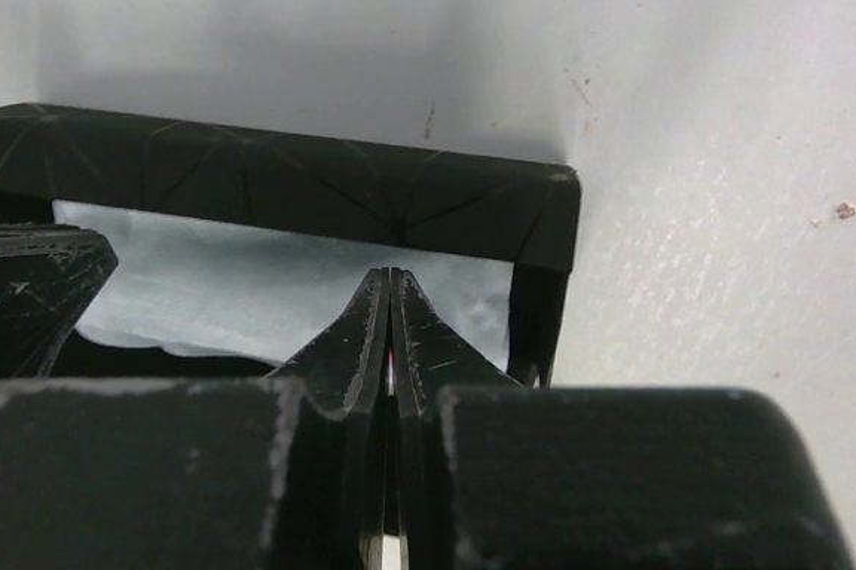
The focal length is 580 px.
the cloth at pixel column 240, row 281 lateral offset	1.7 inches left.
